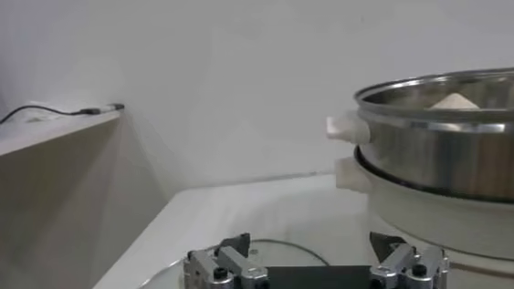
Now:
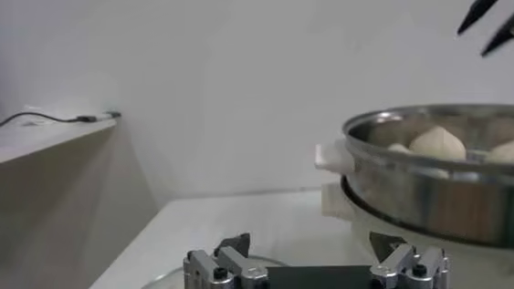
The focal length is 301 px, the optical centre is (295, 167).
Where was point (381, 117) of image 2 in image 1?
[395, 87]
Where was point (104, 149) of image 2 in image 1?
[110, 141]
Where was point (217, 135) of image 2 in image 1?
[223, 122]
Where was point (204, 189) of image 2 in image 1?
[212, 178]
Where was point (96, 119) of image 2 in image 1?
[100, 112]
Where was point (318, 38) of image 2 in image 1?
[321, 15]
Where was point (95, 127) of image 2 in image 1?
[99, 119]
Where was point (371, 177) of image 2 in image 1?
[386, 142]
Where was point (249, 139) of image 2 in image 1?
[255, 124]
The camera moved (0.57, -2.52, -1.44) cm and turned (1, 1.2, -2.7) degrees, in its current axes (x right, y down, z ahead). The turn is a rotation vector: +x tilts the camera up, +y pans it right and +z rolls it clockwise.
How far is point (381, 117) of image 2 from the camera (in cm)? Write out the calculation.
Same point in image 1: (395, 87)
Lens distortion: small
With the camera's turn undone = (395, 87) rotated by (-1, -1.2, 2.7) degrees = (391, 98)
Parallax in y = 98 - 117 = -19 px
Pixels from centre = 98 - 167 = -69 px
Depth = (focal length * move down - pixels from centre * move ahead) / parallax = (301 * (-2.52) - (-69) * (-1.44)) / (-19) = (-758.52 - 99.36) / (-19) = -857.88 / (-19) = 45.2 cm
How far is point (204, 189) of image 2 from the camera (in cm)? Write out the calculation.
Same point in image 1: (212, 178)
Lens distortion: small
With the camera's turn undone = (212, 178) rotated by (-1, -1.2, 2.7) degrees = (205, 179)
Parallax in y = 179 - 189 = -10 px
Pixels from centre = 179 - 167 = 12 px
Depth = (focal length * move down - pixels from centre * move ahead) / parallax = (301 * (-2.52) - 12 * (-1.44)) / (-10) = (-758.52 - (-17.28)) / (-10) = -741.24 / (-10) = 74.1 cm
